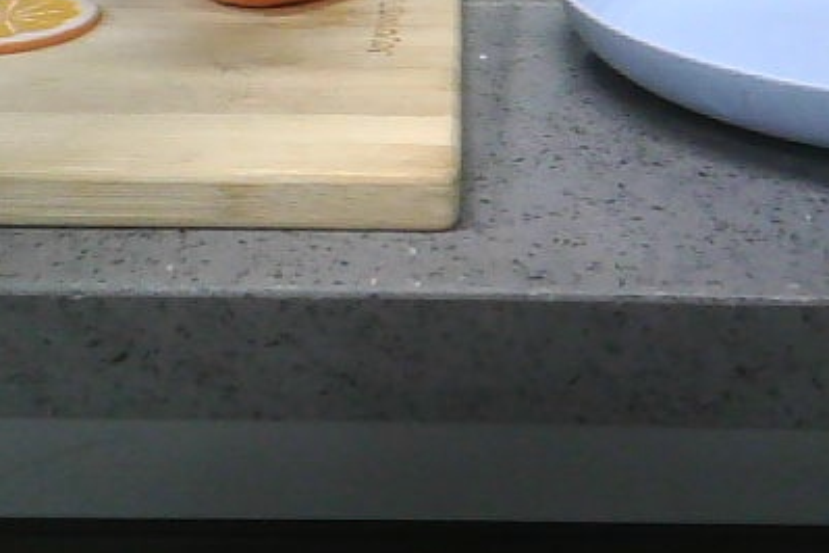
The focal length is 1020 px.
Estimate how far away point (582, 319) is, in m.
0.245
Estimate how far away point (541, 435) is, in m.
0.284
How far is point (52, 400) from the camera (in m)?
0.257
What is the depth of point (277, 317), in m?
0.247
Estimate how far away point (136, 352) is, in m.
0.251
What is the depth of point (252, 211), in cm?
26.4
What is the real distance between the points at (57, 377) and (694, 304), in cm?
15.8
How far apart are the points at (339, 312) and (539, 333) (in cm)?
4.8
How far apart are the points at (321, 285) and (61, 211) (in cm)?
7.5
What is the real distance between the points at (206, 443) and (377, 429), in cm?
4.8
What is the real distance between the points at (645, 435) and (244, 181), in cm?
13.1
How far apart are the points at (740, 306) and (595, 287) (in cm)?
3.5
